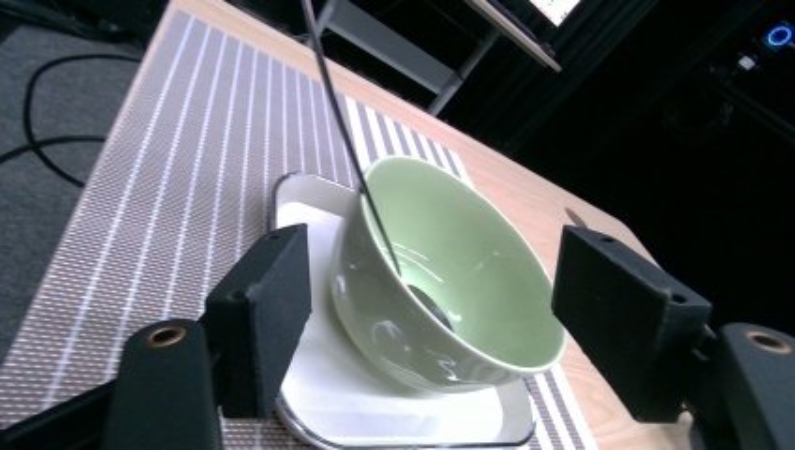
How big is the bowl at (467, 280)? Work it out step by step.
True span ≈ 9.2 cm
Opposite edges: (353, 205), (524, 376)
Span in pixels = √((524 − 353)² + (376 − 205)²) = 242 px
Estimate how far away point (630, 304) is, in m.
0.074
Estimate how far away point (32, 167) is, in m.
0.866
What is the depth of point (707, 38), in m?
1.390
